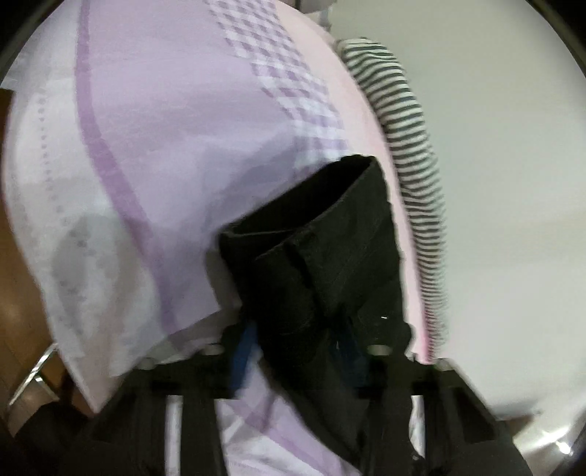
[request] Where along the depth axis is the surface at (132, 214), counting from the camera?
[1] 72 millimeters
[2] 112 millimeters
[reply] [1] 72 millimeters
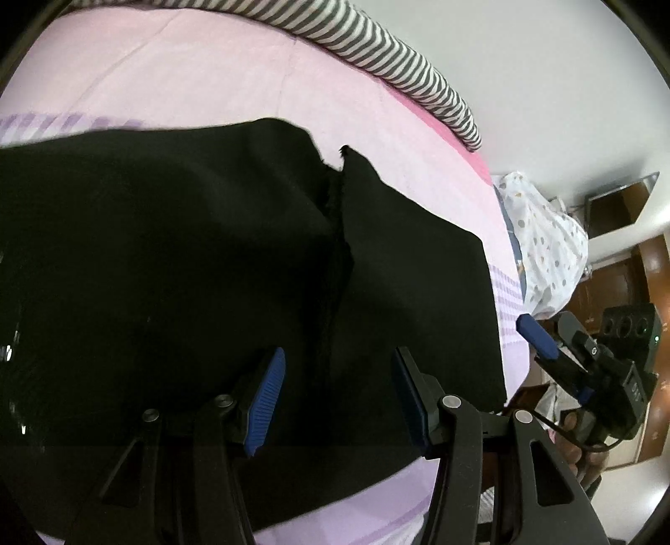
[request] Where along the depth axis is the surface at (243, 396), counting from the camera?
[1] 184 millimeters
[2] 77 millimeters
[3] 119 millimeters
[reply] [2] 77 millimeters
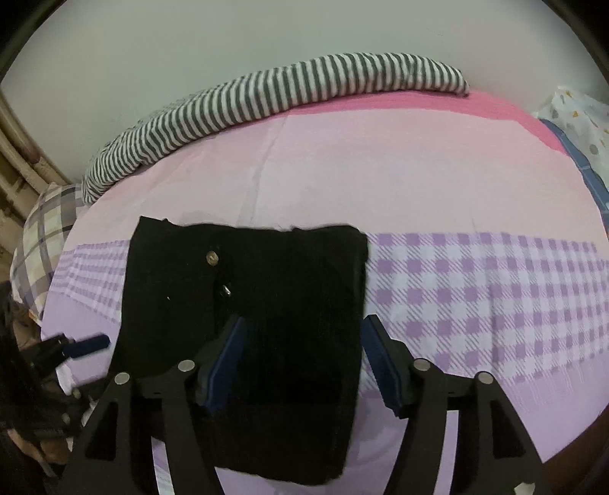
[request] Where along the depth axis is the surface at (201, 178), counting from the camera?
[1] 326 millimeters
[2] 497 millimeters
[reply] [1] 326 millimeters
